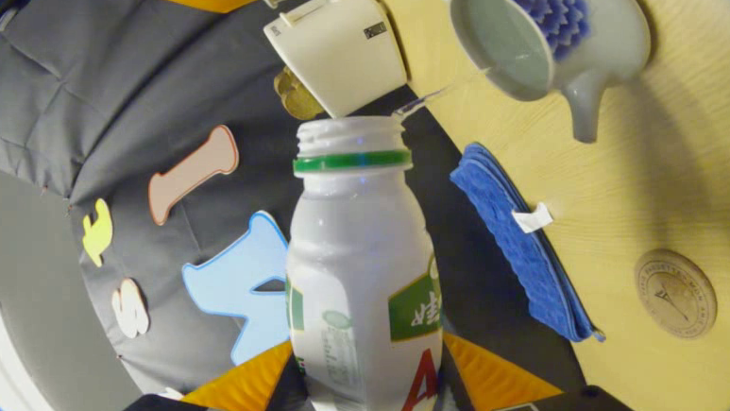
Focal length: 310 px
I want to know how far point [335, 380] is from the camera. 9.2 cm
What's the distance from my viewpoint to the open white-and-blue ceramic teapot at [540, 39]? 7.0 cm
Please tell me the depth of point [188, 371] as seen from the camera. 60.4 cm
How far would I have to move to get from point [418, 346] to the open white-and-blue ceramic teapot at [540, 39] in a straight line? 12.2 cm
